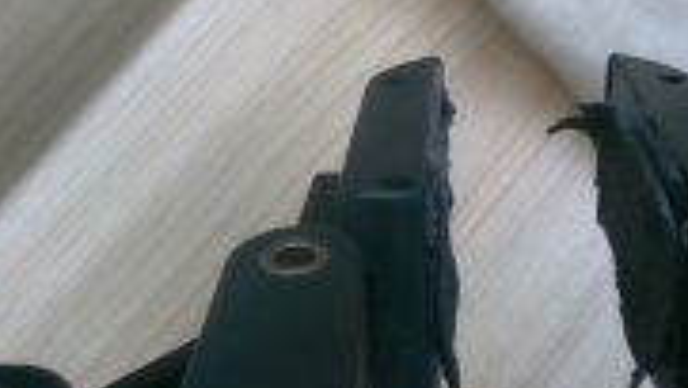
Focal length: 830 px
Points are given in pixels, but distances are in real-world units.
how far away is pixel column 93, row 249 from pixel column 313, row 43
approximately 5.2 centimetres

From where this photo was taken, how far away is pixel column 77, row 287?
approximately 14.7 centimetres

dist pixel column 77, row 287 to pixel column 17, row 245?
approximately 1.2 centimetres

How far does the camera sit from pixel column 579, row 104?
approximately 15.2 centimetres

Work out how far pixel column 233, row 188 is from the camera's viewpoint.
approximately 14.9 centimetres

For this image, determine the depth of pixel column 305, row 131.
approximately 15.0 centimetres

Is it more than 40 centimetres from the camera to pixel column 17, row 245?
nope

How far are pixel column 233, row 188 and pixel column 305, row 131 from each other?
approximately 1.6 centimetres

